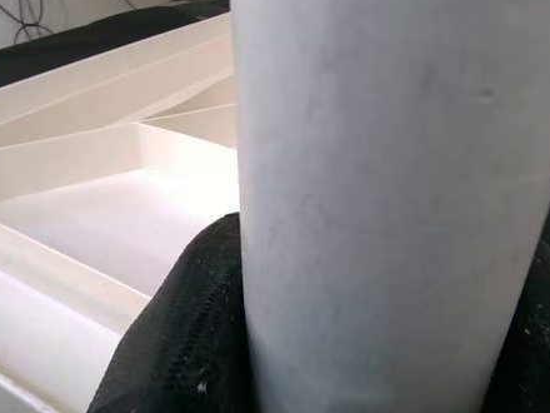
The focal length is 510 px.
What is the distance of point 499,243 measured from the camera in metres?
0.05

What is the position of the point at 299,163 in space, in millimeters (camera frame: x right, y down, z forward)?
(3, -5, 53)

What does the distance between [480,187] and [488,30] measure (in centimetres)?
1.5

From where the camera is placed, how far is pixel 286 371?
0.07 m

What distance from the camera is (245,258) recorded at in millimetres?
65

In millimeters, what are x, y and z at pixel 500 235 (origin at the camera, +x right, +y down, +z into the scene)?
(24, 3, 53)

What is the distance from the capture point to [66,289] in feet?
0.60

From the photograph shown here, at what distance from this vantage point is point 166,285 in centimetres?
7.2

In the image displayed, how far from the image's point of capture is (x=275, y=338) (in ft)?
0.21

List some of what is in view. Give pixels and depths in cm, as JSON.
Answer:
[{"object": "leg", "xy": [420, 148], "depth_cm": 4.9}]

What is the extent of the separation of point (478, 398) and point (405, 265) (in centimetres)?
2.8

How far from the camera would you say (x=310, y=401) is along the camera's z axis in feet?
0.21

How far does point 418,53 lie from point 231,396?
4.8 centimetres

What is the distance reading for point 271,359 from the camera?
0.217 feet
